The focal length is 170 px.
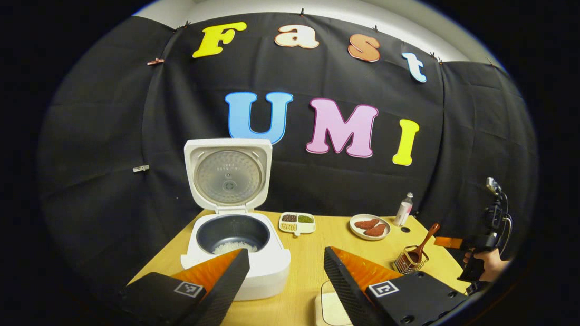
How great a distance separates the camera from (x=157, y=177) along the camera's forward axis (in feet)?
2.434

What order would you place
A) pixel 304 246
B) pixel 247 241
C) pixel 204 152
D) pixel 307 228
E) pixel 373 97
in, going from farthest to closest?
1. pixel 373 97
2. pixel 307 228
3. pixel 304 246
4. pixel 247 241
5. pixel 204 152

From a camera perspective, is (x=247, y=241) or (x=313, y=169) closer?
(x=247, y=241)

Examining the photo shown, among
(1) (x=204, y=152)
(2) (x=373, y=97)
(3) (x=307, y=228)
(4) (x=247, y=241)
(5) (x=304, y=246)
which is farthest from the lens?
(2) (x=373, y=97)

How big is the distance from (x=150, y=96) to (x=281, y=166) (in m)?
0.893

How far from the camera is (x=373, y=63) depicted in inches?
26.29

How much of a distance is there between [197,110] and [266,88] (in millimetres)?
356

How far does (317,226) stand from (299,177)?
27.0cm

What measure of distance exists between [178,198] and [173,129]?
0.441m

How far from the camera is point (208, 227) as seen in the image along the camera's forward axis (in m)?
0.410

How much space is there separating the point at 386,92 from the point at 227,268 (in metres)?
0.967

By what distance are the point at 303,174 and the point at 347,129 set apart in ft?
1.051

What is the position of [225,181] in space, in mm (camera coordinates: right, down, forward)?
(-180, 57, 447)

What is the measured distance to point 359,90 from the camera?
705 mm

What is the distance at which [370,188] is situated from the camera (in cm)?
80.6

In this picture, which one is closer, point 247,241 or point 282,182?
point 247,241

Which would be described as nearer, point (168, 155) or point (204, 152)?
point (204, 152)

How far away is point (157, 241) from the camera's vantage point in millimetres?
716

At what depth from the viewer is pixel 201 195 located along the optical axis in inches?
17.08

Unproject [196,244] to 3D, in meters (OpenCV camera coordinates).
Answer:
(-0.229, 0.224, 0.321)

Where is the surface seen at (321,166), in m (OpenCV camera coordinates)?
(0.147, 0.016, 0.781)

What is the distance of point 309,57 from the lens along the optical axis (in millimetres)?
668

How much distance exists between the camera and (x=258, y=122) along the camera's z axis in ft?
2.404
